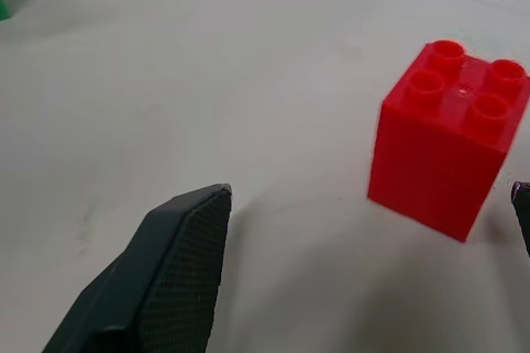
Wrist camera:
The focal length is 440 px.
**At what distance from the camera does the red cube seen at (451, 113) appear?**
about 10.1 cm

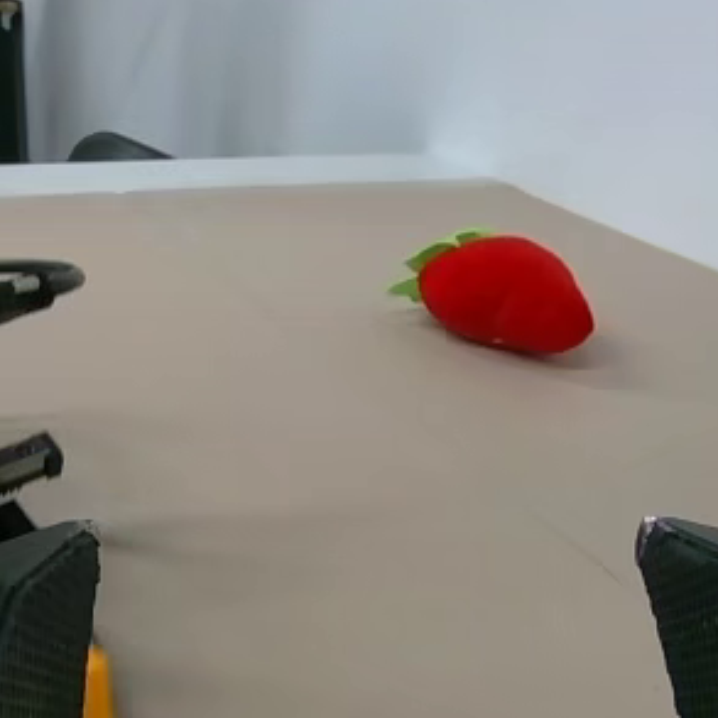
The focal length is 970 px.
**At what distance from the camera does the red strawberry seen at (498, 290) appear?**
about 51.4 cm

